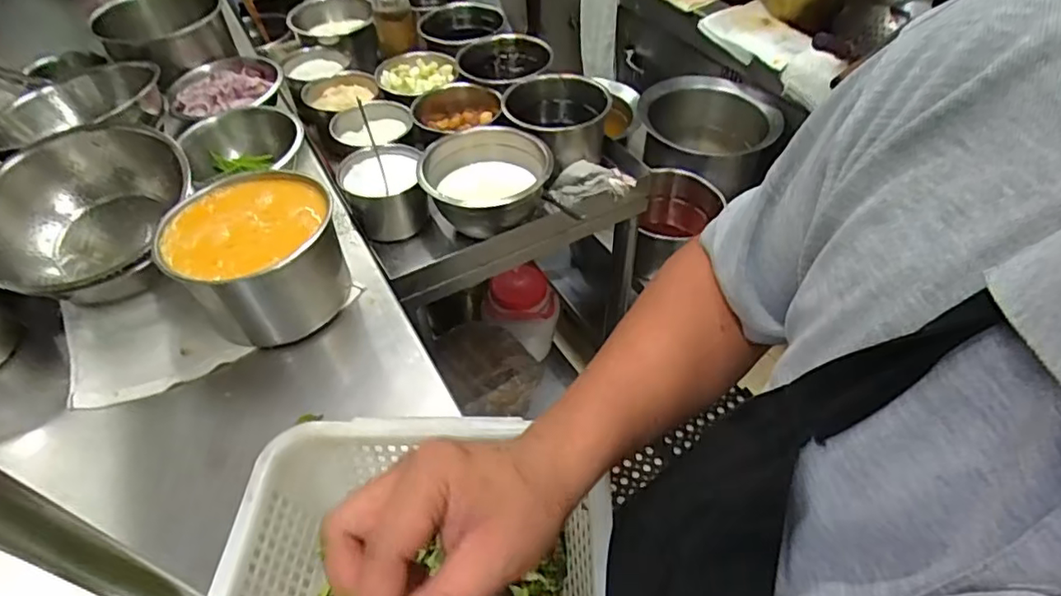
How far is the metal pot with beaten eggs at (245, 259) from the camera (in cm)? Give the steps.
Edges: (161, 270), (325, 188)
Actual size ≈ 20.3 cm
Apparent size = √((325 − 161)² + (270 − 188)²) = 183 px
Focal length ≈ 590 px
Depth = focal length × actual size ÷ apparent size = 590 × 20.3 ÷ 183 = 65.4 cm
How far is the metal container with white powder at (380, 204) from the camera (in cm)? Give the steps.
Edges: (382, 145), (382, 243)
Actual size ≈ 13.6 cm
Apparent size = 243 − 145 = 98 px
Depth = focal length × actual size ÷ apparent size = 590 × 13.6 ÷ 98 = 81.9 cm
